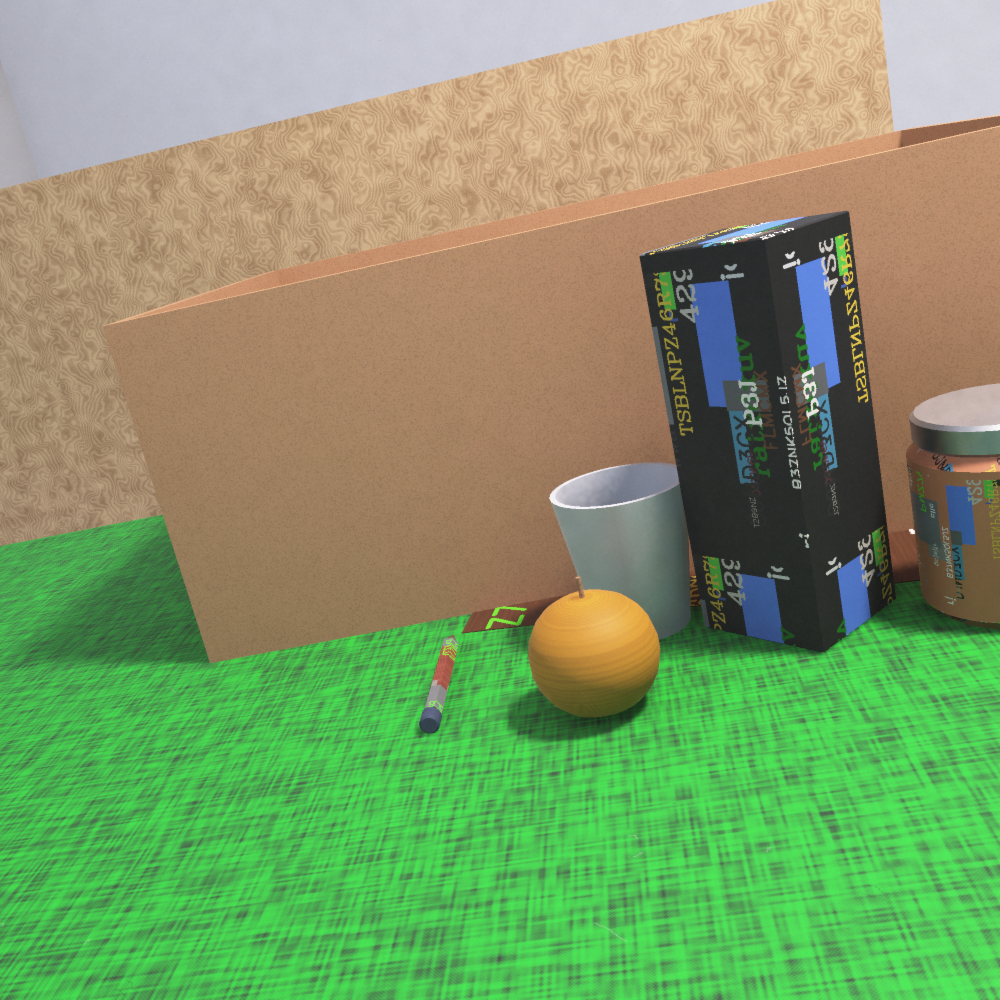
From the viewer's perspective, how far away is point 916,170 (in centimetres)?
58.1

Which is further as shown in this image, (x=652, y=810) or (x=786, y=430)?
(x=786, y=430)

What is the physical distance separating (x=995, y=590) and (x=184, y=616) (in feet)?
1.797

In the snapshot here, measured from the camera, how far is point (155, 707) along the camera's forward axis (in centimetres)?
63.0

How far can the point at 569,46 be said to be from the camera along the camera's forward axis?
3203mm

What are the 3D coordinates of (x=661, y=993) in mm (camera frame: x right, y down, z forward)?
(50, 153, 329)

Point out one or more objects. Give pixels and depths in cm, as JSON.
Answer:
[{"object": "pencil", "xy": [439, 687], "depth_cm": 55.0}, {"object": "cup", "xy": [630, 537], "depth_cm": 54.3}]

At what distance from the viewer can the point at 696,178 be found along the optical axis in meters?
0.956

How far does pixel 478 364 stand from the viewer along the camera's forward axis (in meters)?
0.619

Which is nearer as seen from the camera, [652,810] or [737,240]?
[652,810]

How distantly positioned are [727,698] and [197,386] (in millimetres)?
354

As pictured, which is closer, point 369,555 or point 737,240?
point 737,240

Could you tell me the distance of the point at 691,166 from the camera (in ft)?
3.894

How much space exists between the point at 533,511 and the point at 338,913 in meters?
0.296

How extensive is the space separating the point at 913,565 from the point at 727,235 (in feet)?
0.716

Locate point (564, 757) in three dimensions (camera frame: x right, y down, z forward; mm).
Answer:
(29, 115, 475)

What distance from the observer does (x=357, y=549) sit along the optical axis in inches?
25.76

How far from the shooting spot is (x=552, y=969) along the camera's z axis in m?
0.349
